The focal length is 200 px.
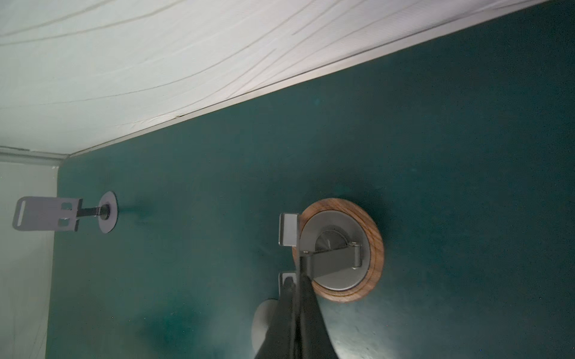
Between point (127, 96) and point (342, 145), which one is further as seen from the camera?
point (127, 96)

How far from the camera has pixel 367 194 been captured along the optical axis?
0.724 ft

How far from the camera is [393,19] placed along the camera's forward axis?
205 mm

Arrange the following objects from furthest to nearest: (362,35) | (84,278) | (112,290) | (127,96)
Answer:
(84,278)
(112,290)
(127,96)
(362,35)

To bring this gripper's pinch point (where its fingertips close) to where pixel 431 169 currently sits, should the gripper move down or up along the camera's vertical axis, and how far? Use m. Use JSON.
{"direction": "up", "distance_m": 0.055}

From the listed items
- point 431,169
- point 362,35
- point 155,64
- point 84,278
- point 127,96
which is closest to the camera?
point 431,169

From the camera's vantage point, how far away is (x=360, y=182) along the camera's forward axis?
22.5 cm

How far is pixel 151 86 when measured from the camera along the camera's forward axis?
11.76 inches

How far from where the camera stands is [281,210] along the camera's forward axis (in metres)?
0.27

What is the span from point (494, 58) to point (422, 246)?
17.3cm

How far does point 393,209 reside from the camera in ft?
0.68

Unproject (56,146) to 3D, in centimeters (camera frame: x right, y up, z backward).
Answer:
(-62.4, 6.8, -52.6)

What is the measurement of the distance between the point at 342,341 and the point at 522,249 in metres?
0.18

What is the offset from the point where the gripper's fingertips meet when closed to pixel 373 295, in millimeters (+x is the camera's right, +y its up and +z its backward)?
(81, -67, -115)

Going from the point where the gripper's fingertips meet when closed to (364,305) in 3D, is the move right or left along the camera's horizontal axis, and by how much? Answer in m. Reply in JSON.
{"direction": "right", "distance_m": 0.073}

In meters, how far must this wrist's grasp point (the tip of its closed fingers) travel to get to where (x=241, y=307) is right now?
0.24

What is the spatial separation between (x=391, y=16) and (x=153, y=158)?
1.495 feet

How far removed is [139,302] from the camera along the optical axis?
39.1cm

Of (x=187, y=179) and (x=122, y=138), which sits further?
(x=122, y=138)

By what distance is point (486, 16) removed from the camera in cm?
18.8

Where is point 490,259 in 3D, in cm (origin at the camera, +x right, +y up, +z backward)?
(16.5, -6.8, -17.1)

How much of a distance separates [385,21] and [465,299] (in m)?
0.26

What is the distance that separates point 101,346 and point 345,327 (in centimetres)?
55.9

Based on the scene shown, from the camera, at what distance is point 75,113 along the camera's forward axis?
37.0 centimetres

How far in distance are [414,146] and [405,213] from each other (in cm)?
6.4

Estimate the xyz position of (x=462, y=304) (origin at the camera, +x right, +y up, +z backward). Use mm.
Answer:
(146, -107, -177)

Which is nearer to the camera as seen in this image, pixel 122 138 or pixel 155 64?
pixel 155 64
